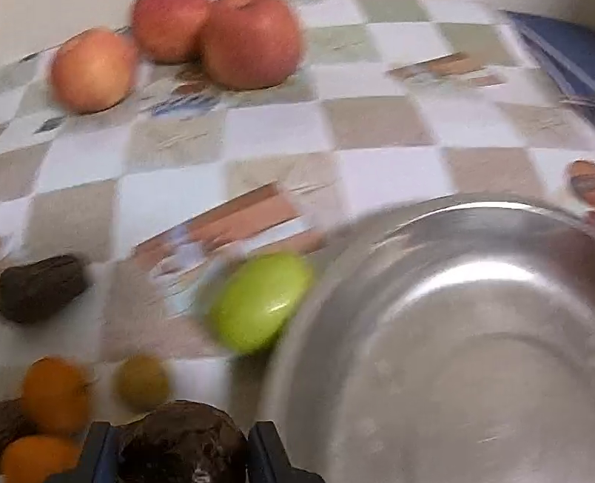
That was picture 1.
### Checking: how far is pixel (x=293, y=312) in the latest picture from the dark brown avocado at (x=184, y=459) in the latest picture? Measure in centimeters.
They're about 9.1 cm apart.

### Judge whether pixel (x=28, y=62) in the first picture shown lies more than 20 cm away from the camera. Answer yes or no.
Yes

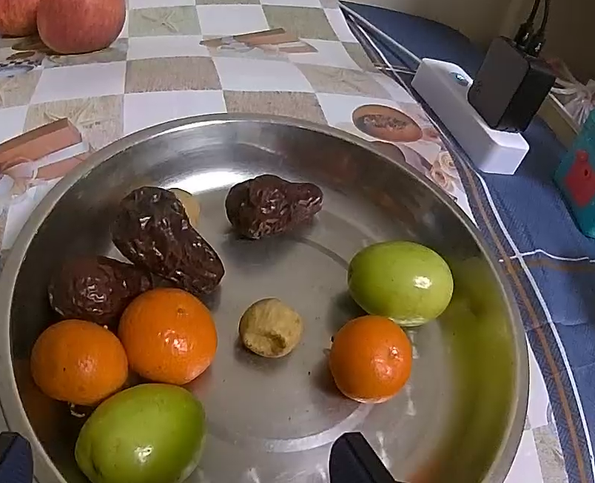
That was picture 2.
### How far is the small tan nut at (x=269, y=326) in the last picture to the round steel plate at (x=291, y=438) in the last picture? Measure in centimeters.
4.7 cm or so.

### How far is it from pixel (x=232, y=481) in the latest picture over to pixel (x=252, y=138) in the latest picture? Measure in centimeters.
About 17.5 cm apart.

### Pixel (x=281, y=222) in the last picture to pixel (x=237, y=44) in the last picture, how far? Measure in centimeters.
My estimate is 23.2 cm.

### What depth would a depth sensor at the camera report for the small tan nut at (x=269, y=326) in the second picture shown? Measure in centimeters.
18.2 cm, roughly.

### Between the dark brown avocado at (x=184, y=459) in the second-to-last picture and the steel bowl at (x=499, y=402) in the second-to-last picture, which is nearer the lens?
Pretty sure it's the dark brown avocado.

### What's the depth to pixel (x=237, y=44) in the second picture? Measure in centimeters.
It's roughly 37.7 cm from the lens.

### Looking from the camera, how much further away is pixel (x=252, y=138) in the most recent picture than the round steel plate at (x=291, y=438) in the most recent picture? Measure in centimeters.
Around 7.5 cm, I think.

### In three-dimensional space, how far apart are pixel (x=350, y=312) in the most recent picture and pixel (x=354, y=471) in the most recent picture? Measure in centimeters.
~12.8 cm

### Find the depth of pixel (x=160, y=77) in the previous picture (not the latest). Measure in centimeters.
35.7 cm from the camera.

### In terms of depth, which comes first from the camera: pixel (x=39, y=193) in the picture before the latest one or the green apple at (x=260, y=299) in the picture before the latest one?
The green apple at (x=260, y=299) in the picture before the latest one is nearer the lens.

